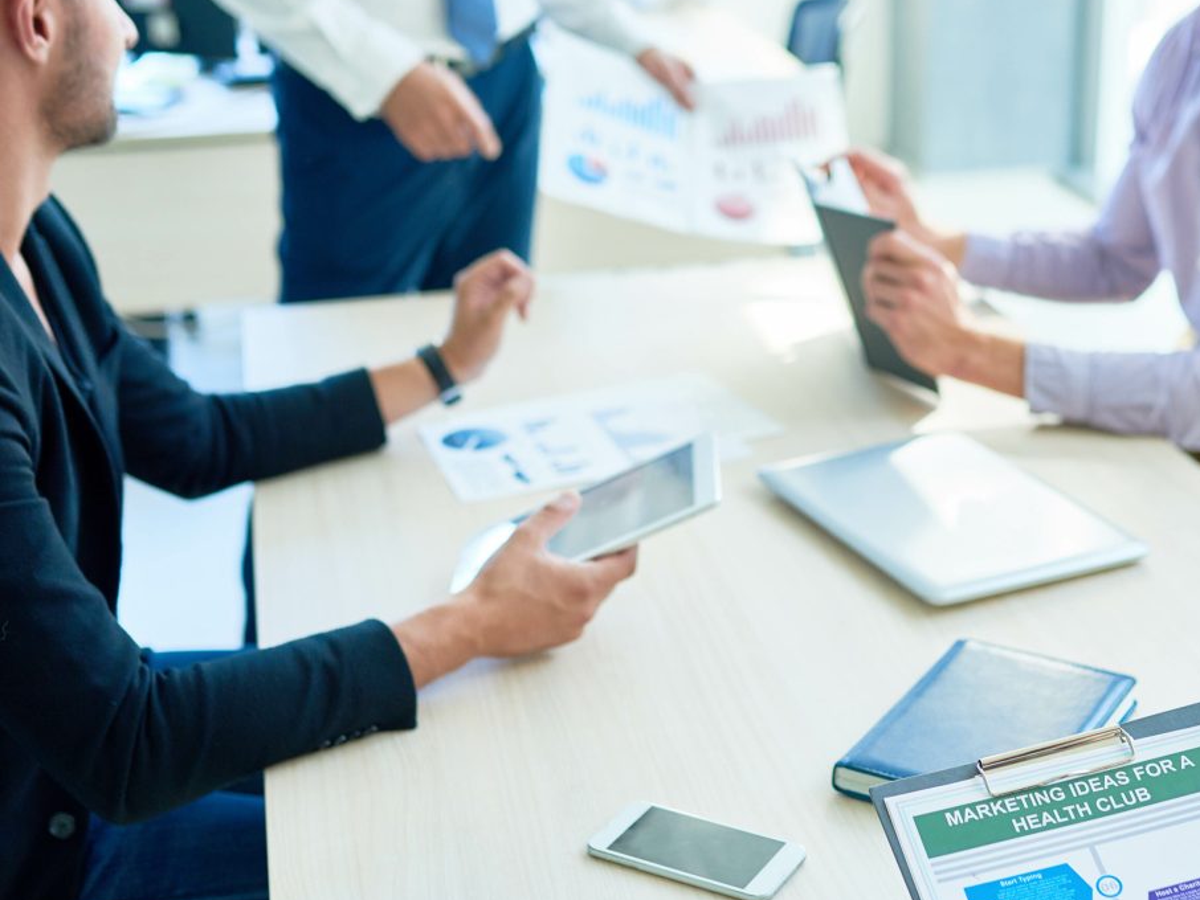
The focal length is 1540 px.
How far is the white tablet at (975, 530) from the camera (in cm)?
139.1
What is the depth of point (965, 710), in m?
1.085
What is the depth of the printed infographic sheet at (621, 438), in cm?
167.2
